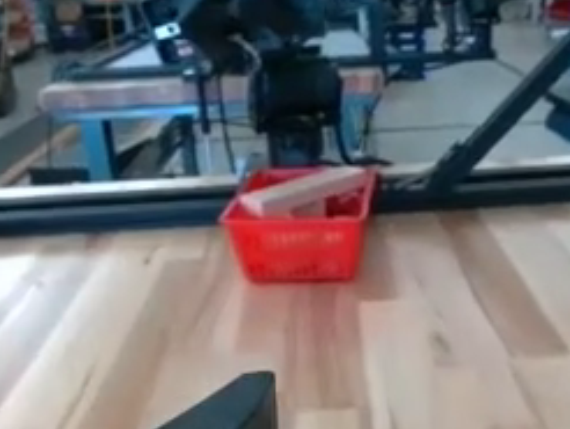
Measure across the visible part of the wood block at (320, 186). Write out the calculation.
Physical span ≈ 11.1 cm
Endpoints: (246, 210), (363, 174)
Apparent span = √((363 − 246)² + (210 − 174)²) = 122 px
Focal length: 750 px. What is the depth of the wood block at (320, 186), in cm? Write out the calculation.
Distance = focal length × physical span ÷ apparent span = 750 × 11.1 ÷ 122 = 68.2 cm
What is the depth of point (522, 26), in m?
3.40
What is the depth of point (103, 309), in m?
0.58
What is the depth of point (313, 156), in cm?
73.8
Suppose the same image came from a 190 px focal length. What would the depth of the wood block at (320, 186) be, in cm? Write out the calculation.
Distance = focal length × physical span ÷ apparent span = 190 × 11.1 ÷ 122 = 17.3 cm
